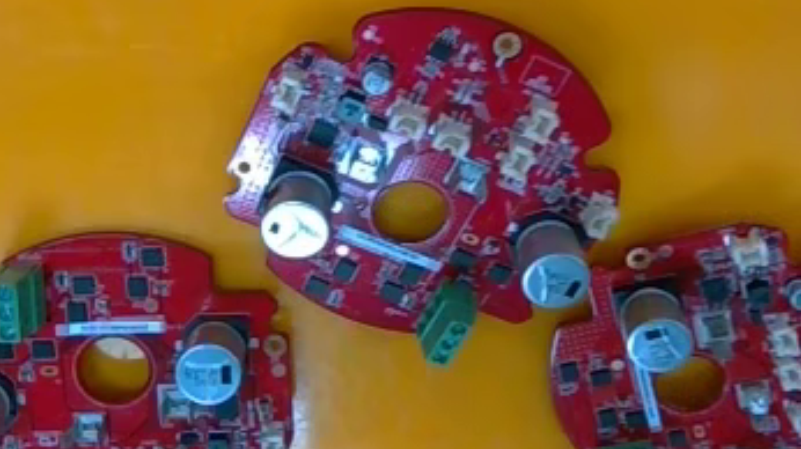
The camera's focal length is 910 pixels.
Does a 3cm opening suffice to grasp the metal cylinder at (552, 267) across its width?
(A) Yes
(B) No
A
how far away is the metal cylinder at (552, 267) from the camera in this shot
(A) 38cm
(B) 68cm
(C) 121cm
(D) 21cm
D
Distance between the metal cylinder at (552, 267) and the red circuit board at (151, 292) please
(A) 10cm
(B) 18cm
(C) 6cm
A
Compute the depth of the red circuit board at (151, 292) in camera coordinates.
(A) 24cm
(B) 69cm
(C) 40cm
(D) 118cm
A
